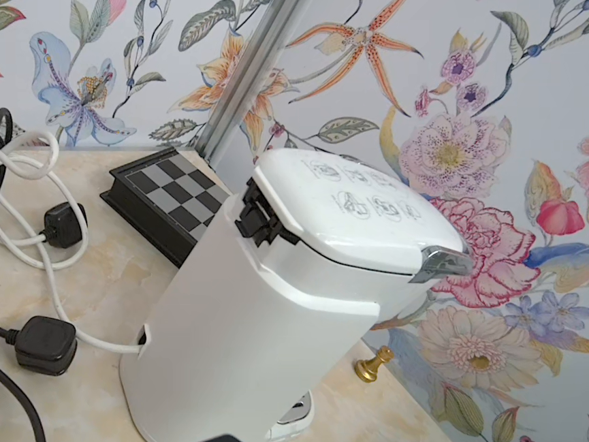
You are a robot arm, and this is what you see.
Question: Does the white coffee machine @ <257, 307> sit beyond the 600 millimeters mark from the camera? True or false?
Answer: False

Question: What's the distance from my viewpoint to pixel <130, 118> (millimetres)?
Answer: About 687 millimeters

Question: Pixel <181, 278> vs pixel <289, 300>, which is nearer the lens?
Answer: Pixel <289, 300>

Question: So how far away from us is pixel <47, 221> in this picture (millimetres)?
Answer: About 422 millimeters

